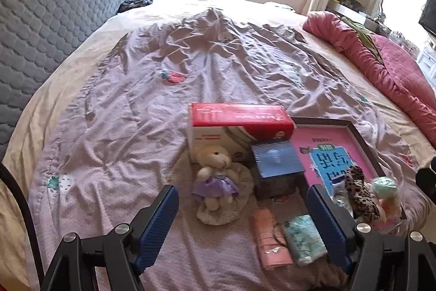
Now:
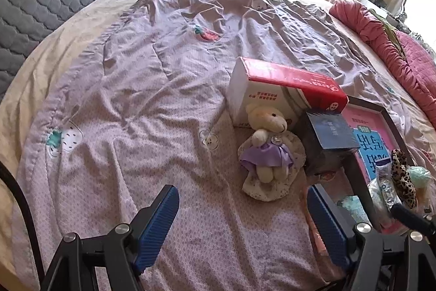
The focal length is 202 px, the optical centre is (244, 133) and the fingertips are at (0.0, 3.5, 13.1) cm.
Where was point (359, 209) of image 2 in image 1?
[309, 228]
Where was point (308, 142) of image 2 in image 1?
[255, 171]
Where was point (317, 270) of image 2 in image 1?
[266, 283]
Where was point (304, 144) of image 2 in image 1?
[252, 173]
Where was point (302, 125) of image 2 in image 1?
[249, 156]
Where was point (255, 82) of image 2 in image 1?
[198, 127]
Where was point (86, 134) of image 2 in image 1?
[77, 178]
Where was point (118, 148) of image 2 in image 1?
[101, 188]
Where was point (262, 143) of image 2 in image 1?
[207, 178]
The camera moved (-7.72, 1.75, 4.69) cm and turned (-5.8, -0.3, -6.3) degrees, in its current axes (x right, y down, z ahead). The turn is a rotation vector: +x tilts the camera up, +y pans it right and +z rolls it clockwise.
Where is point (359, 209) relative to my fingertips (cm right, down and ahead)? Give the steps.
Match in image 1: (309, 228)
Lens distortion: too large to triangulate
Depth ≈ 23.2 cm
Right of the camera ≈ 16.0 cm
Down from the camera ≈ 10.6 cm
From the fingertips = (right, down, depth) - fingertips = (16.0, 10.6, 23.2) - (0.0, 3.5, 13.1) = (16.0, 7.1, 10.1) cm
Is that point where the fingertips would close? no
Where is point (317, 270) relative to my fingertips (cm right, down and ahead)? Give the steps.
Match in image 1: (266, 283)
Lens distortion: too large to triangulate
Depth ≈ 18.8 cm
Right of the camera ≈ 8.6 cm
Down from the camera ≈ 16.3 cm
From the fingertips = (right, down, depth) - fingertips = (8.6, 16.3, 18.8) - (0.0, 3.5, 13.1) = (8.6, 12.8, 5.7) cm
Is that point where the fingertips would close? no
